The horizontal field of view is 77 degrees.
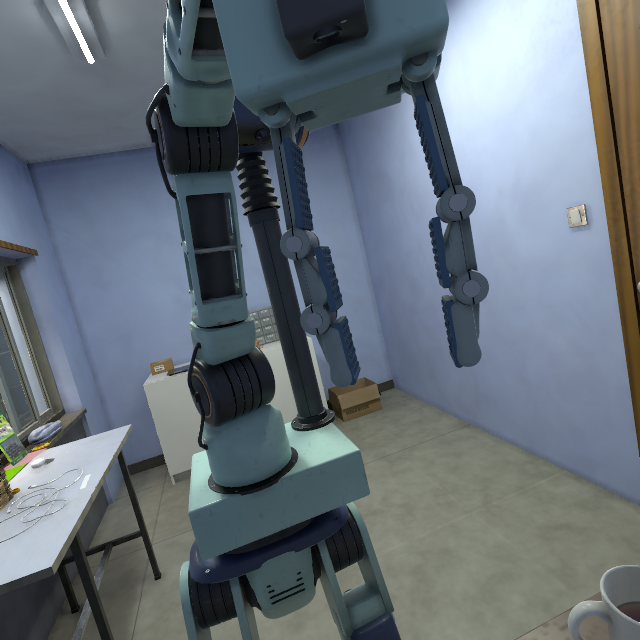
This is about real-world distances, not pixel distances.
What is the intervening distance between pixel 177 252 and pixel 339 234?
145.9cm

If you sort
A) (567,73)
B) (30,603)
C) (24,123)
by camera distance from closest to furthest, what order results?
1. (567,73)
2. (30,603)
3. (24,123)

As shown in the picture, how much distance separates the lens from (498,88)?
6.282 feet

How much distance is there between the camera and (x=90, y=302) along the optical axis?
3243 mm

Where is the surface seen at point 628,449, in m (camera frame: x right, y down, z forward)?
(1.341, 0.563, 1.750)

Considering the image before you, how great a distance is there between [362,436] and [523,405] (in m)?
1.224

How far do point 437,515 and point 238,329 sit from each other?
1.860 metres

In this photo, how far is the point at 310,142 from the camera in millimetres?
3662

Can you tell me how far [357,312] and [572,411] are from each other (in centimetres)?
215.8

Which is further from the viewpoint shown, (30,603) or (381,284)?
(381,284)

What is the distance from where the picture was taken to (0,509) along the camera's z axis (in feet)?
4.767

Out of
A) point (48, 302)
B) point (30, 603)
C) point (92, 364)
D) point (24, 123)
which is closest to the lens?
point (30, 603)

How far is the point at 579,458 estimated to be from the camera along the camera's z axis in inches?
79.59

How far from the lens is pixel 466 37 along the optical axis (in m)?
2.020

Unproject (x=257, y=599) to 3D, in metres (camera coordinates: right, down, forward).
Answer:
(-0.107, 0.480, 0.692)

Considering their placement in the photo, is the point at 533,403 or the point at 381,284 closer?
the point at 533,403

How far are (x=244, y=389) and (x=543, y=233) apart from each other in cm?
180.1

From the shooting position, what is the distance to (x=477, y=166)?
7.137 feet

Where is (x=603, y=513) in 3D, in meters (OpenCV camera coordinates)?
(1.249, 0.852, 1.774)

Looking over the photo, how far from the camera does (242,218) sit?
3535 millimetres

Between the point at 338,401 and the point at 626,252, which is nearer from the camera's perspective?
the point at 626,252

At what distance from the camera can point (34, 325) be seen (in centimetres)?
274.1

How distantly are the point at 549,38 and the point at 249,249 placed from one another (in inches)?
99.97
